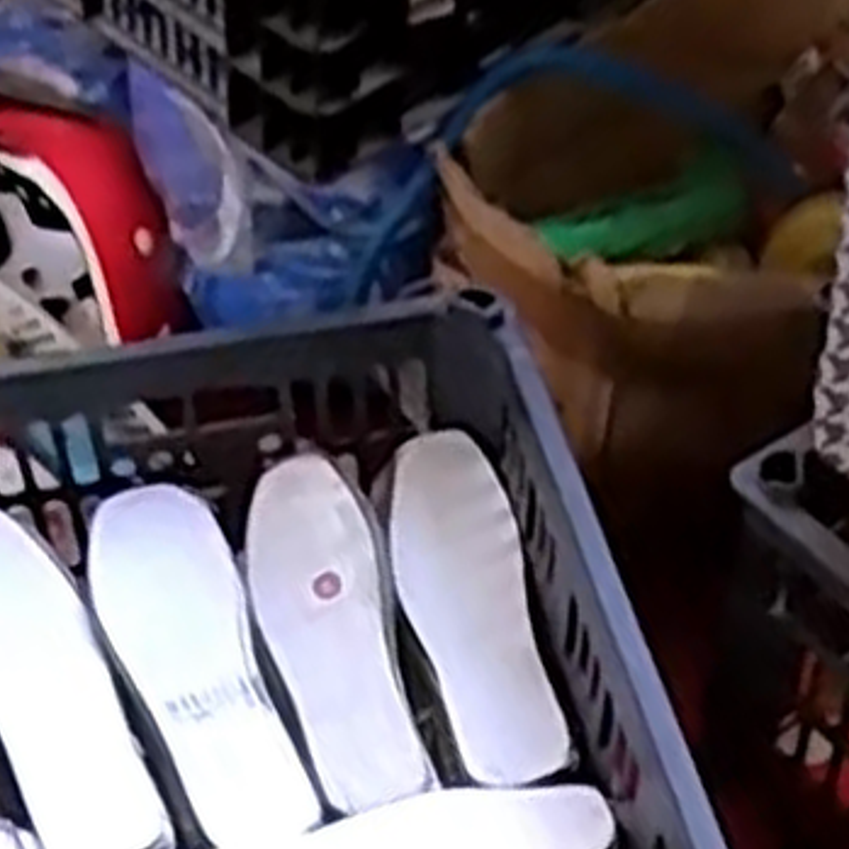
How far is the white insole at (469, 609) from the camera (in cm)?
84.5
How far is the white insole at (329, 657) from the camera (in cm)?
83.6
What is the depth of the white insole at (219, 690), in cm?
83.2
